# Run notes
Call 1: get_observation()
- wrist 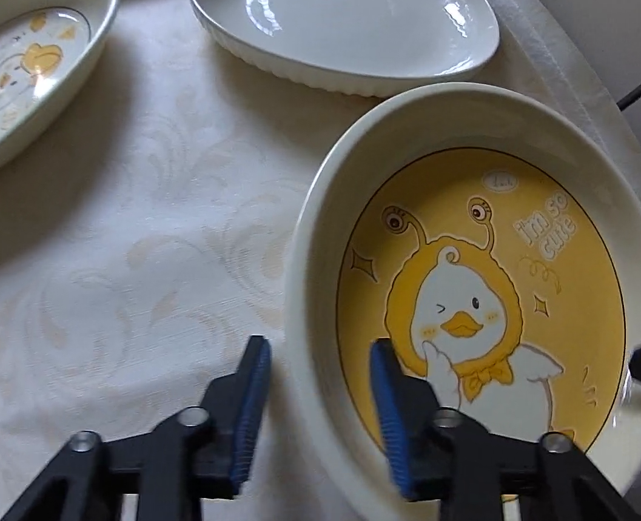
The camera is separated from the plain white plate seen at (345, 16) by 18.3 centimetres.
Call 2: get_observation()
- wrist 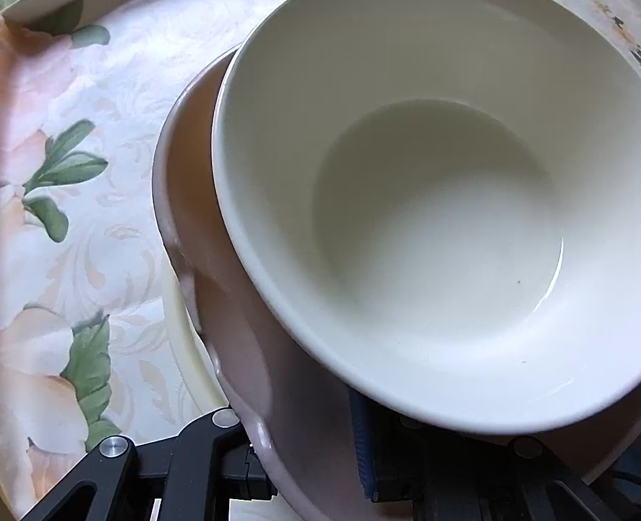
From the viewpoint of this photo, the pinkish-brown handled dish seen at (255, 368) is 8.2 centimetres away.
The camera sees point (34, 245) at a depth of 16.3 centimetres.
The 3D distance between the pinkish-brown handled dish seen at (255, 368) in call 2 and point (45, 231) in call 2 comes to 16.5 centimetres.
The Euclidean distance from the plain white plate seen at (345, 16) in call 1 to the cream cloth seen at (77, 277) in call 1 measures 19.3 centimetres.
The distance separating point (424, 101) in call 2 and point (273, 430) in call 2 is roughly 11.3 centimetres.
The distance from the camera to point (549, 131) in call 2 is 10.5 centimetres.
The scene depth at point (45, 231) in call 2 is 16.5 centimetres.
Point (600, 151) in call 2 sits 8.9 centimetres from the camera.
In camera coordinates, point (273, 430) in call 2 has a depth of 7.5 centimetres.
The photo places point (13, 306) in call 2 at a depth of 15.5 centimetres.
